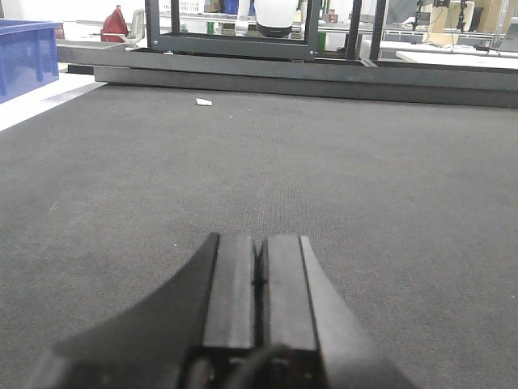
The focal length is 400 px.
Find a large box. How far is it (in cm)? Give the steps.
Location: (27, 42)
Edge pixels: (29, 21), (29, 90)
Apparent span = 90 - 21 = 69 px
Actual span ≈ 14.9 cm
Depth = focal length * actual span / apparent span = 400 * 14.9 / 69 = 86.4 cm
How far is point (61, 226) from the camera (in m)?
0.39
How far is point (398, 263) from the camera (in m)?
0.36
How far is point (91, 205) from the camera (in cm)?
43.6
